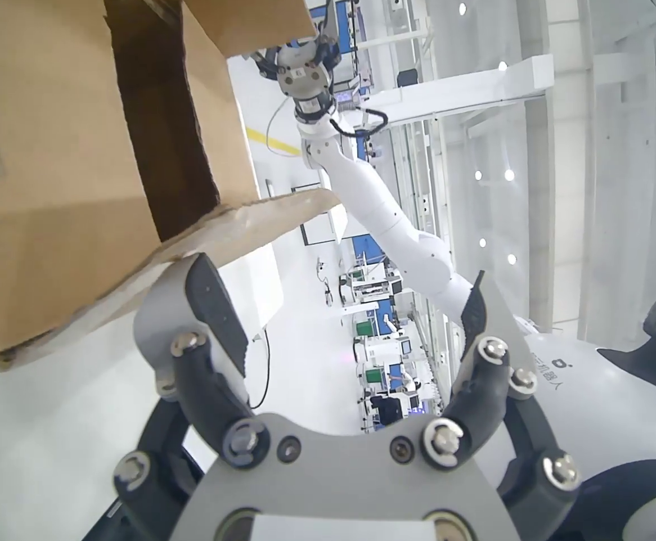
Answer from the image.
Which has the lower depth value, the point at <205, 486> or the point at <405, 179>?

point at <205, 486>

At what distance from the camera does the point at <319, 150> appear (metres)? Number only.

0.45

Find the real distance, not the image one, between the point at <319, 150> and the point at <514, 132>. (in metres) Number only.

5.73

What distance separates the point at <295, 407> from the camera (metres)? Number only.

2.34

